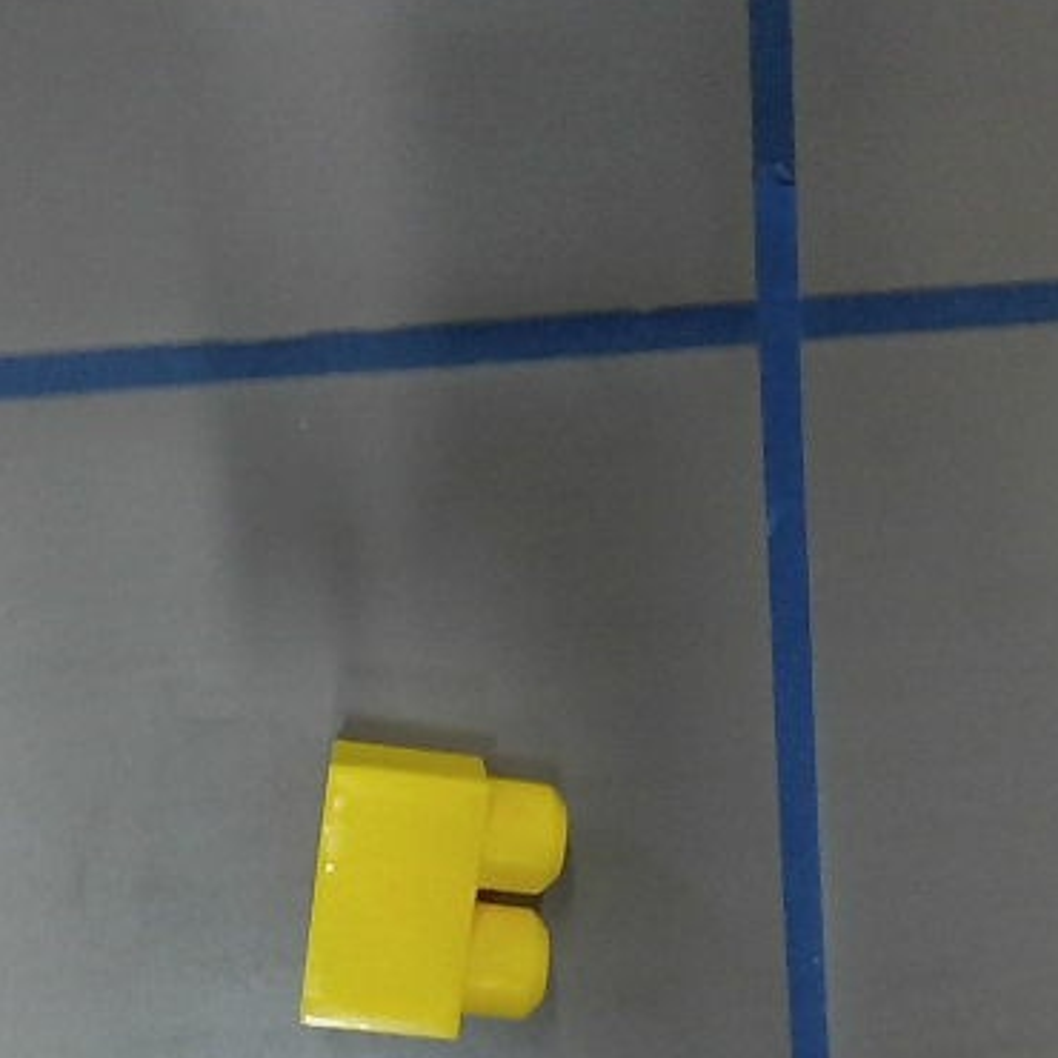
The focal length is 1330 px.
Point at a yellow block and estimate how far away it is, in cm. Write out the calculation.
Position in the image: (404, 956)
Endpoints: (421, 1034), (452, 753)
Size in pixels = √((452 - 421)² + (1034 - 753)²) = 283 px
Actual size ≈ 6.4 cm
Depth = focal length · actual size / size in pixels = 1330 · 6.4 / 283 = 30.1 cm
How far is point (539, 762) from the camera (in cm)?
32.7
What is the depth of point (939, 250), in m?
0.31
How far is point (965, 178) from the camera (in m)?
0.31
